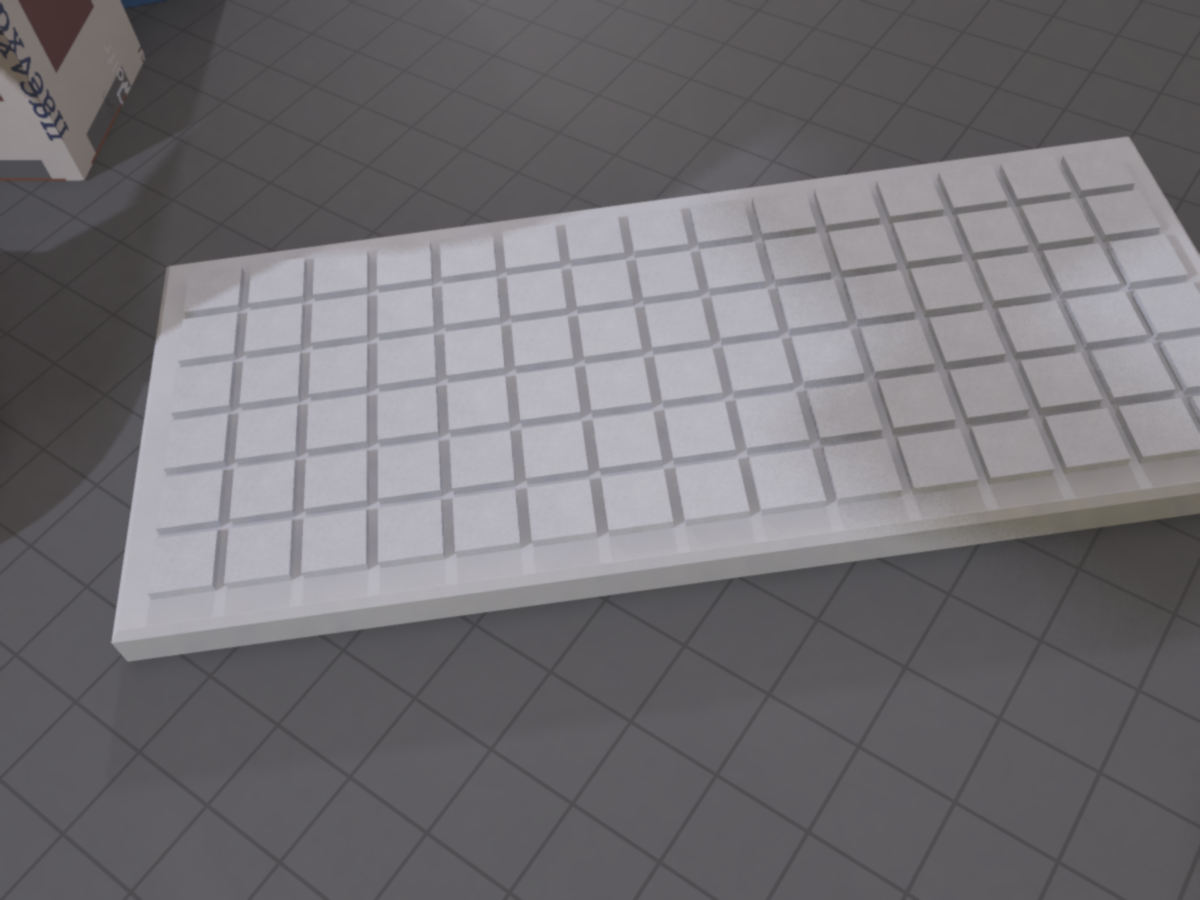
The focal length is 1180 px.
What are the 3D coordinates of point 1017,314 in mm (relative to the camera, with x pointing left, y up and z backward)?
(-114, 37, -322)

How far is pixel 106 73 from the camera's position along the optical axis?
16.68 inches

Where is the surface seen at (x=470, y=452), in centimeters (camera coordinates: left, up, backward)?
(3.4, -0.1, -30.8)

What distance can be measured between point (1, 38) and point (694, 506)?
26.2 centimetres

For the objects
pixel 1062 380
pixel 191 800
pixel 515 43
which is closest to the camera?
pixel 191 800

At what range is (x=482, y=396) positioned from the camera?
1.047ft

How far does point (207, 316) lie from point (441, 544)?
111 mm

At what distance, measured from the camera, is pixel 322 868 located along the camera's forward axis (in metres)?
0.264

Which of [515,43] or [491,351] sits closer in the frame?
[491,351]

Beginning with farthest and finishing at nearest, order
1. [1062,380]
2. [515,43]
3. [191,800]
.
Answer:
[515,43], [1062,380], [191,800]

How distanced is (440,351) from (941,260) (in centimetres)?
14.5

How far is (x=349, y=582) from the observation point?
0.291 m

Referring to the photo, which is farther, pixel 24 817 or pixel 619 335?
pixel 619 335

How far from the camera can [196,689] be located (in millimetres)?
292

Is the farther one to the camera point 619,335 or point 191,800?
point 619,335

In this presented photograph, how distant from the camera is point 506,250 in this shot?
35.2cm

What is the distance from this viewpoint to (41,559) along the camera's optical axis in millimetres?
319

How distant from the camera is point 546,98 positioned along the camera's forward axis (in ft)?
1.378

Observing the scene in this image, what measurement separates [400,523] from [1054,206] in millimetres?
209

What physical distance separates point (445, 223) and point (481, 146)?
39mm

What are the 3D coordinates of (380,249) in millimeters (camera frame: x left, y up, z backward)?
(66, 60, -356)

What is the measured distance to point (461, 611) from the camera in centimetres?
29.5

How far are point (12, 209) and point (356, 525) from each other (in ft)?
0.669
